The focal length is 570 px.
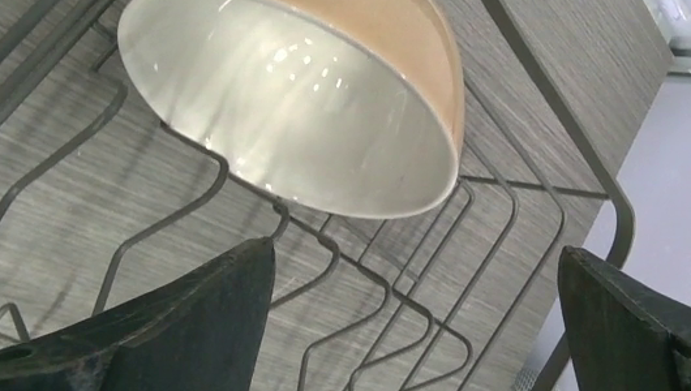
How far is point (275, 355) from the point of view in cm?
31.0

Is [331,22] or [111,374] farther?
[331,22]

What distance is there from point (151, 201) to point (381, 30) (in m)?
0.15

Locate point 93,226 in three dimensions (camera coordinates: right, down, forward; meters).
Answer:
(-0.102, 0.012, 0.248)

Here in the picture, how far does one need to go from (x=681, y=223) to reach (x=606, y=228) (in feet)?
0.20

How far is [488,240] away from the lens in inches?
14.92

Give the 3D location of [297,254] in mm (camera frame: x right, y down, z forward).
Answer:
(-24, 31, 303)

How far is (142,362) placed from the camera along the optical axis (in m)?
0.09

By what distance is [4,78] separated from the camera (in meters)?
0.22

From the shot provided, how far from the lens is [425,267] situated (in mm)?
353

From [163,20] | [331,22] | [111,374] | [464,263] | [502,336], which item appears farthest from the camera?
[502,336]

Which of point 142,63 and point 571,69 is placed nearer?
point 142,63

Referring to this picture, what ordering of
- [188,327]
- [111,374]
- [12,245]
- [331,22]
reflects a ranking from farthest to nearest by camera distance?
[12,245] > [331,22] > [188,327] > [111,374]

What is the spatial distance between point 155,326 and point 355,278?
24.0cm

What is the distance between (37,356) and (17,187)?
16.0cm

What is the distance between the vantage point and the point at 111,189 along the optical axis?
0.25 metres

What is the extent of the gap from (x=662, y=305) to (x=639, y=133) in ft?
1.53

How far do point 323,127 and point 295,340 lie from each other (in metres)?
0.14

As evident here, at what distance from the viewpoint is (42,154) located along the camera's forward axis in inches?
9.11

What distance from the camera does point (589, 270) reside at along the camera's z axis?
112 mm

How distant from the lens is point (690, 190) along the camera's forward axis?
1.444 feet

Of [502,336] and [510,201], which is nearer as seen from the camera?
[510,201]

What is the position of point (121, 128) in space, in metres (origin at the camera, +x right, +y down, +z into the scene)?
(-0.090, -0.028, 0.243)
